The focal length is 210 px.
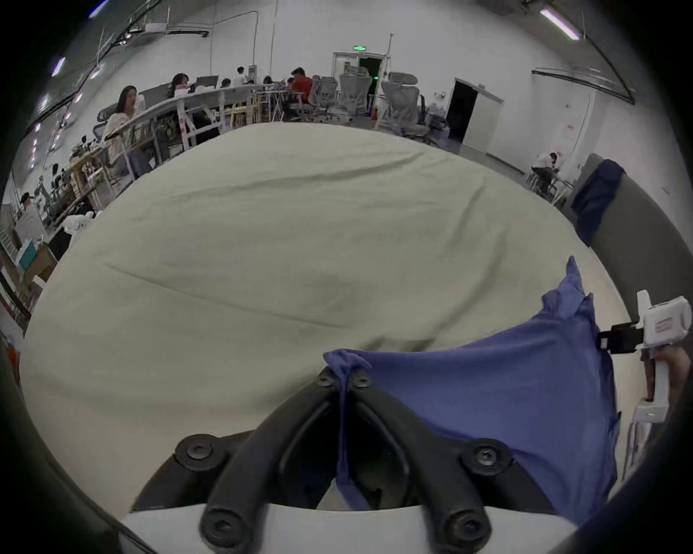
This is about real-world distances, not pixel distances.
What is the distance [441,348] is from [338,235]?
0.18m

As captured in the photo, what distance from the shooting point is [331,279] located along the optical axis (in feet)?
0.68

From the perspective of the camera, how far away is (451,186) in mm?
448

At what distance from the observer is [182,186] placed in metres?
0.32

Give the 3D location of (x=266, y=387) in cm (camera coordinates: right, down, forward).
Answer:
(-6.1, 8.3, 13.4)

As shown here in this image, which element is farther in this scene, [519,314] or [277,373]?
[519,314]

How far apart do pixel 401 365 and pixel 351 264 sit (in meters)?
0.12

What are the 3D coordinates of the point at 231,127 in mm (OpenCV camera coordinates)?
(-2681, -3510, 3438)

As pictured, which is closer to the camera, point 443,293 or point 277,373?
point 277,373

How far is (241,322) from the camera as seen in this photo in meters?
0.17

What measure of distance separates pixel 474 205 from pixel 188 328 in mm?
546

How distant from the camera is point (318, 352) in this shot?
158 millimetres

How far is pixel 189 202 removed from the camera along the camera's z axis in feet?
0.92

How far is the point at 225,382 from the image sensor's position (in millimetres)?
129

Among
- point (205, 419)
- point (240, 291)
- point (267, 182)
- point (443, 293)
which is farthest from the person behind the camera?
point (267, 182)

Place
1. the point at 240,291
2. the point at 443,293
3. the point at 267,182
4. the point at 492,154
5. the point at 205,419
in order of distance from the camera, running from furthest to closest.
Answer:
the point at 492,154
the point at 267,182
the point at 443,293
the point at 240,291
the point at 205,419

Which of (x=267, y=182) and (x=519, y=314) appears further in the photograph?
(x=267, y=182)

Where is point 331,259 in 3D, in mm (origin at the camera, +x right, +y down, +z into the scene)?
(-16, -20, 226)

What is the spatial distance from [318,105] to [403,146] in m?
4.18

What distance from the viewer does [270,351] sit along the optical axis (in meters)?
0.15

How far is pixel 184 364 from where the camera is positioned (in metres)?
0.13

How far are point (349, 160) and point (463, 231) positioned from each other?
0.32 m

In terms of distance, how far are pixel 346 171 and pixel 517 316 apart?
40.0 centimetres
